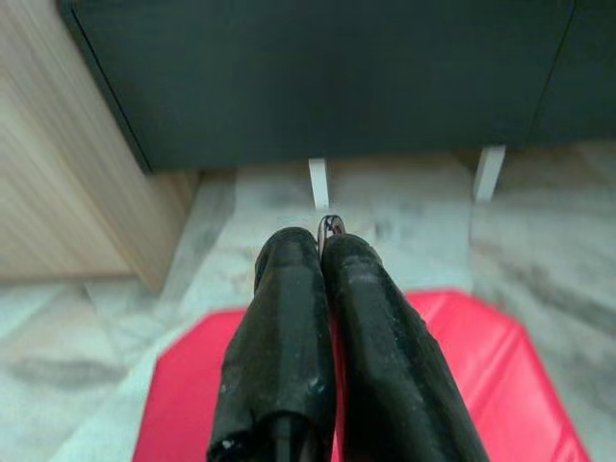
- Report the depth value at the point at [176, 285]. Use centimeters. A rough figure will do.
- about 89 cm
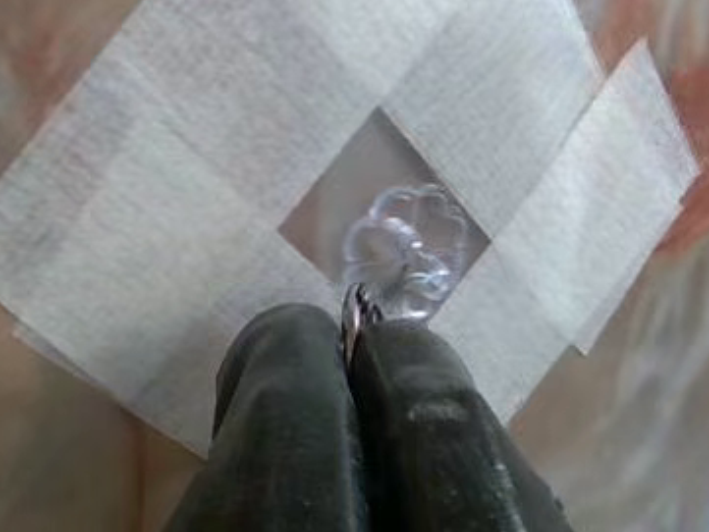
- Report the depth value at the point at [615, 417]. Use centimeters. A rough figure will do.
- about 17 cm
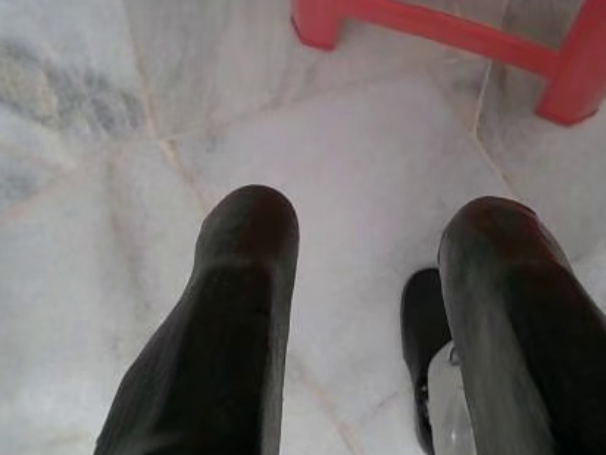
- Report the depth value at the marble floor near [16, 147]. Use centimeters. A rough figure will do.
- about 71 cm
